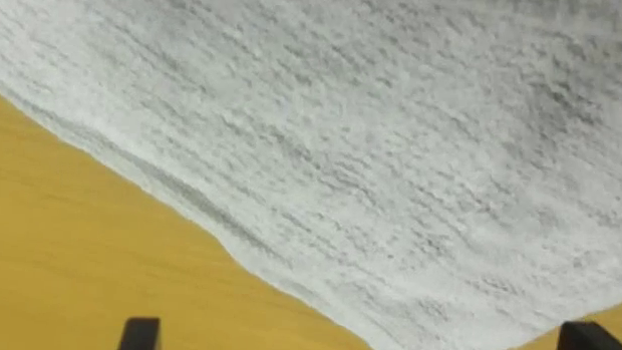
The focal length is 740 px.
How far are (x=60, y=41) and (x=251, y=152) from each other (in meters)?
0.070

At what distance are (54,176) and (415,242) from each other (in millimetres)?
145

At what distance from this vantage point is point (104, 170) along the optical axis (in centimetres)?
27.6

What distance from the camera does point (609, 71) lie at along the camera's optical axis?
0.188m

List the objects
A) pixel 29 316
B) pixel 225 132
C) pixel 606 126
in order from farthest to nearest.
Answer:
pixel 29 316, pixel 225 132, pixel 606 126

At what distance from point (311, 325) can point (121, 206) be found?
0.090 meters

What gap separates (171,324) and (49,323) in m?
0.084

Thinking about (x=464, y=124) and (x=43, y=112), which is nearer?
(x=464, y=124)

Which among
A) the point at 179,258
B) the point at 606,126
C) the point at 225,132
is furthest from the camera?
the point at 179,258

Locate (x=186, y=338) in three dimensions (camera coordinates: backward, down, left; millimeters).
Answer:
(-327, 75, 57)

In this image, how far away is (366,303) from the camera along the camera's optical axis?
0.269 meters

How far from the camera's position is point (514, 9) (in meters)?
0.183

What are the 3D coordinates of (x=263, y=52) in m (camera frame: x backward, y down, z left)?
(-0.211, -0.034, 0.014)

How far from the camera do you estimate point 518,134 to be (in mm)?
206

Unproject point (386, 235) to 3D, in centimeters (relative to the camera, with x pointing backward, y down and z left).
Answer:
(-24.4, 2.0, -2.4)

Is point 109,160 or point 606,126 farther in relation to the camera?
point 109,160

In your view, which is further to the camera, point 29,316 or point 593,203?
point 29,316

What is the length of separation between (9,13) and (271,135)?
0.300ft

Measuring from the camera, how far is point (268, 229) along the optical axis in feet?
0.851

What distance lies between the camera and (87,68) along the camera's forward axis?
9.23 inches

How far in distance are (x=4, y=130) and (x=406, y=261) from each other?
0.160 m

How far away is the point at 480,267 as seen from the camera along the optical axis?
0.240 meters

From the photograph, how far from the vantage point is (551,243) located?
0.228 metres
